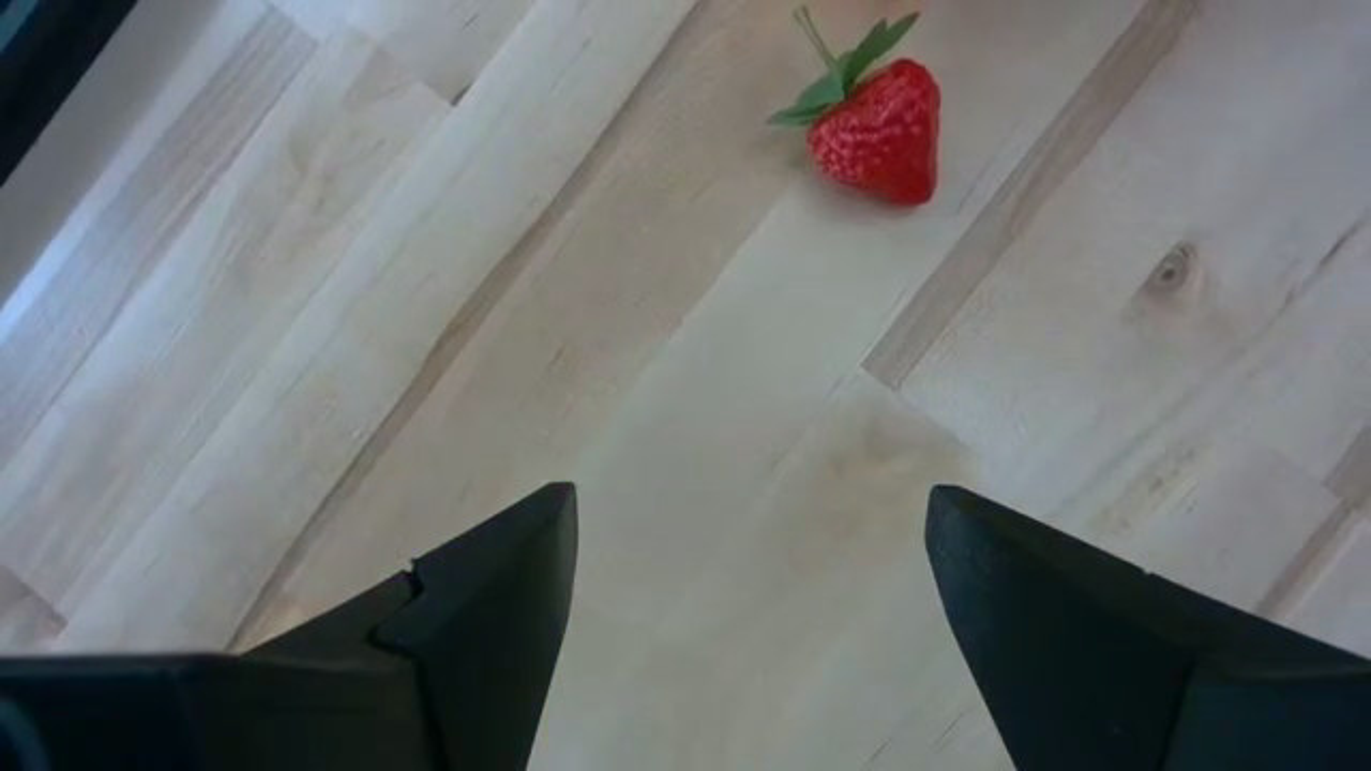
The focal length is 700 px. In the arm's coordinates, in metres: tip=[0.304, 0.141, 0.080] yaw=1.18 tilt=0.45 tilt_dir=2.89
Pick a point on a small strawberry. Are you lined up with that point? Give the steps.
Small strawberry: pixel (868, 116)
Spot straight below the gripper: (750, 492)
Offset right in the image ~ 0.028 m
Offset up in the image ~ 0.086 m
Image right, in the arm's axes = (cos(yaw), sin(yaw)) = (cos(1.18), sin(1.18)) = (0.381, 0.925)
Image up, in the arm's axes = (-sin(yaw), cos(yaw)) = (-0.925, 0.381)
Move = offset right * image right + offset up * image up = 0.028 * (0.381, 0.925) + 0.086 * (-0.925, 0.381) = (-0.069, 0.059) m
Target = tip + move = (0.304, 0.141) + (-0.069, 0.059) = (0.235, 0.200) m
Distance to move = sqrt((-0.069)**2 + 0.059**2) = 0.091 m
Lined up (within 0.02 m)? 0.091 >= 0.02, so no
